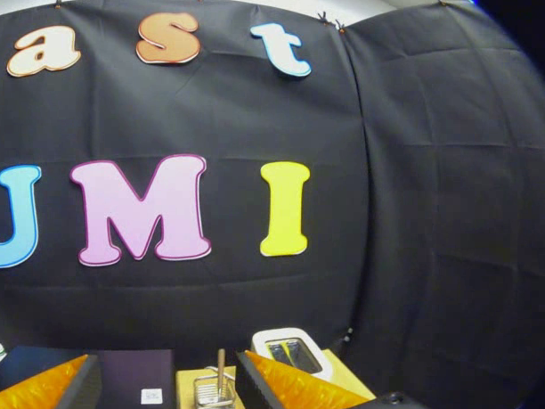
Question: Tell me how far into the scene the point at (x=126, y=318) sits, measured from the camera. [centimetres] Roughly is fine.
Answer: Around 68 cm.

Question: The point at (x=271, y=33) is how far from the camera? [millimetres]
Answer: About 867 mm from the camera.

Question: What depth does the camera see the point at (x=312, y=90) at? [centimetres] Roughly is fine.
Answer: Its depth is about 93 cm.

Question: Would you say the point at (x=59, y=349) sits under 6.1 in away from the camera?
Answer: no

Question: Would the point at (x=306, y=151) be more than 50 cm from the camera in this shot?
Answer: yes

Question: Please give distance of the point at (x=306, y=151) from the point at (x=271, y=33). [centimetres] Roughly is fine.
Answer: 50 cm or so.

